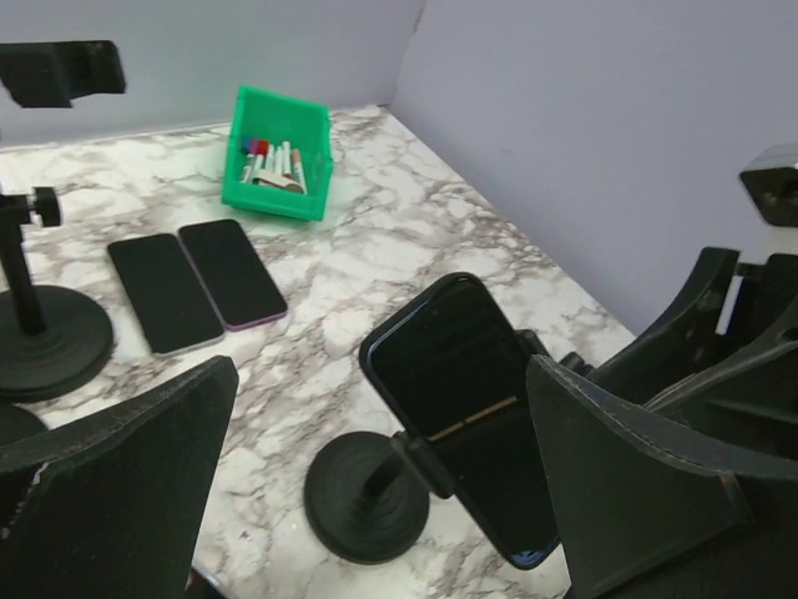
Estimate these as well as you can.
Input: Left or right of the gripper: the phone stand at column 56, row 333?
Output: left
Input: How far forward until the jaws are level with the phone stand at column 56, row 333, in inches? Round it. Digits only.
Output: 6
